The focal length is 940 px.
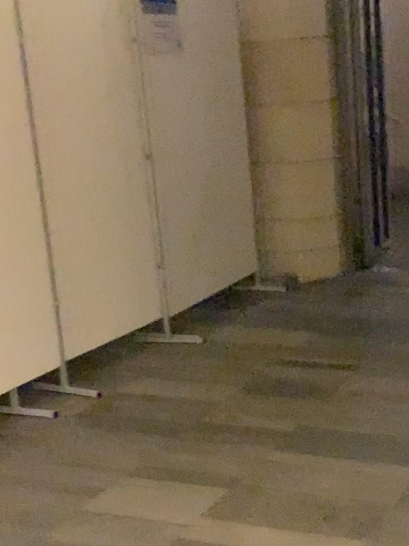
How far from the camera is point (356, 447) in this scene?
358 cm

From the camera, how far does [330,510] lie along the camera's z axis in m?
3.10

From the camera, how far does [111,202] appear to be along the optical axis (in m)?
5.05

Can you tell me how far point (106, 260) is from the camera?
197 inches

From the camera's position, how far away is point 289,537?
295 centimetres

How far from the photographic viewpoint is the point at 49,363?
4.59m

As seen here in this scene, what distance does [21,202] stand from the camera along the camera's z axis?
438cm

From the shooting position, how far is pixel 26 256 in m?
4.43

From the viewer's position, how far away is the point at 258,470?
3.47 metres
